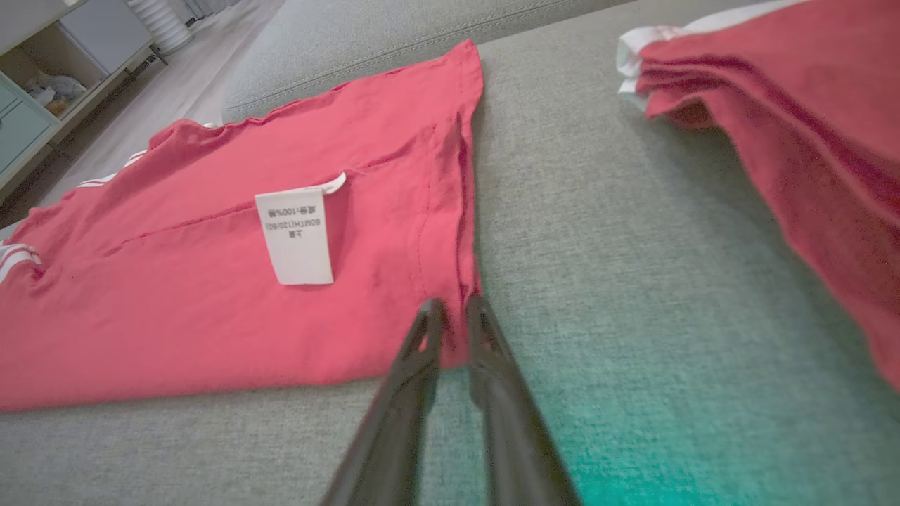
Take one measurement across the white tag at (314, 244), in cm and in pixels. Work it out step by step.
Actual span: about 3.5 cm
Opposite edges: (300, 188), (324, 283)
Span in pixels = sqrt((324 - 300)^2 + (283 - 188)^2) = 98 px
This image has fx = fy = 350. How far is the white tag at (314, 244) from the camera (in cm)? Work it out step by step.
Depth = focal length * actual span / span in pixels = 350 * 3.5 / 98 = 12.5 cm
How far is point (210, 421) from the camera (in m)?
0.118
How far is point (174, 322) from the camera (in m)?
0.141
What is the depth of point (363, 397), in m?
0.108
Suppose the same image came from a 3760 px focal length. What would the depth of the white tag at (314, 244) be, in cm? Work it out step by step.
Depth = focal length * actual span / span in pixels = 3760 * 3.5 / 98 = 134.3 cm
